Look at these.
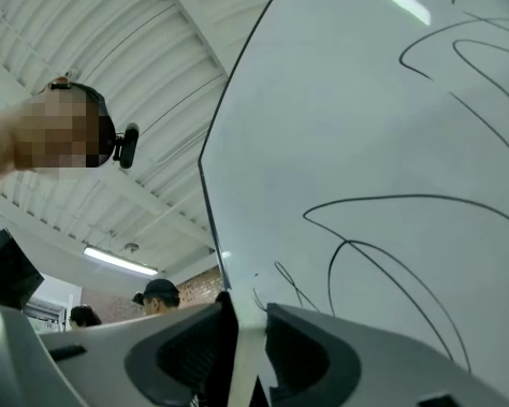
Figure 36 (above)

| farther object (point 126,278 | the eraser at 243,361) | point 126,278 |
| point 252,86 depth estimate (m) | 0.27 |
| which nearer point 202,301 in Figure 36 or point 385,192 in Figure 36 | point 385,192 in Figure 36 |
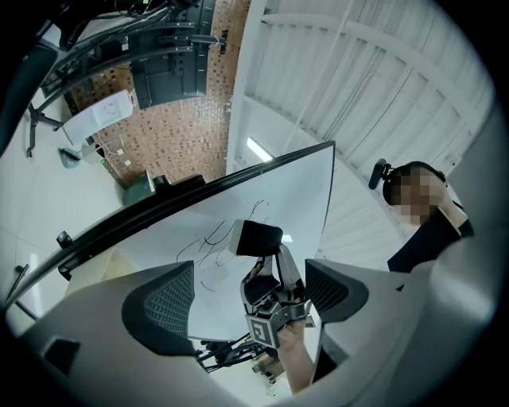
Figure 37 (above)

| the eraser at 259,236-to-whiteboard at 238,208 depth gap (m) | 0.06 |
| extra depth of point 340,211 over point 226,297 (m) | 1.42 |
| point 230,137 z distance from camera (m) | 2.65 |
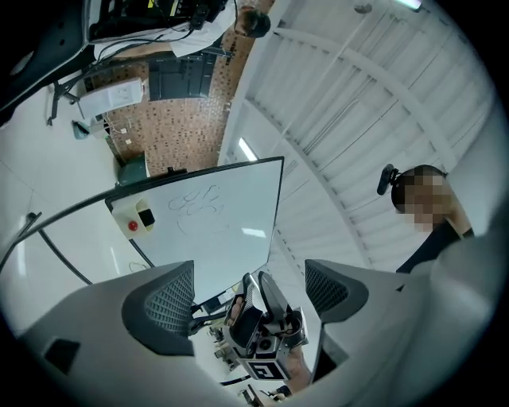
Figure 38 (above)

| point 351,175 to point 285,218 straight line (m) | 1.65 |
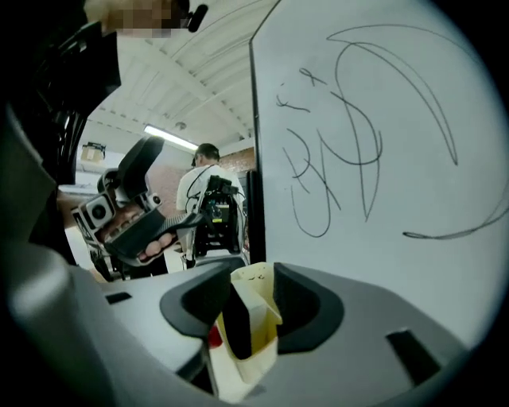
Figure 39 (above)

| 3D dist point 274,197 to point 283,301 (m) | 0.13 |
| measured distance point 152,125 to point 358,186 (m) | 2.65 |
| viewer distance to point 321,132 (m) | 0.11 |
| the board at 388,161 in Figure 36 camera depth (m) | 0.09 |
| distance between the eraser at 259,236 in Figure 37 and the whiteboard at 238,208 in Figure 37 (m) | 0.08 |
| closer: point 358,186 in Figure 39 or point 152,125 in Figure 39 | point 358,186 in Figure 39 |
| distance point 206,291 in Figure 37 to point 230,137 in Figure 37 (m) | 2.98 |
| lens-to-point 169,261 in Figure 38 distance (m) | 0.52 |
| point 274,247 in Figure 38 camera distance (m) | 3.20 |
